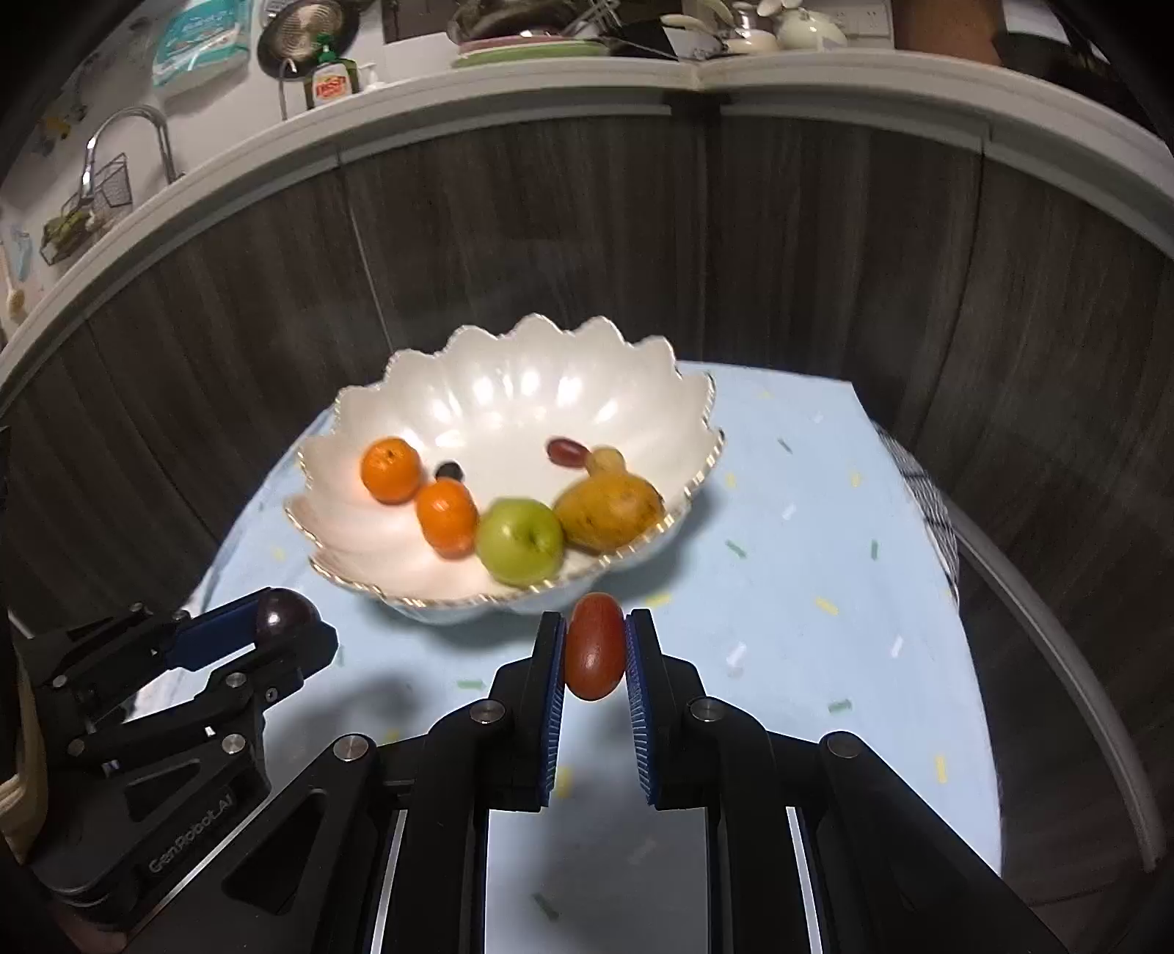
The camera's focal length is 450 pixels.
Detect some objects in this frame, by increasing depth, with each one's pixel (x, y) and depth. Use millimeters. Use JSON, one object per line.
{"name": "green apple", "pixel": [519, 541], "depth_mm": 226}
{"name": "yellow mango", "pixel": [604, 511], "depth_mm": 227}
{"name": "white scalloped bowl", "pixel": [490, 404], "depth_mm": 367}

